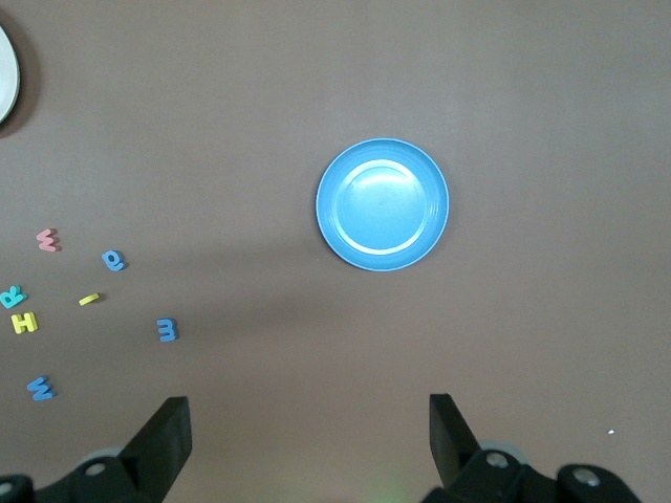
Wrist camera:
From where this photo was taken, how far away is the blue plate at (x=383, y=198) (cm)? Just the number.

61.9

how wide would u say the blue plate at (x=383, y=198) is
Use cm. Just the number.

19.6

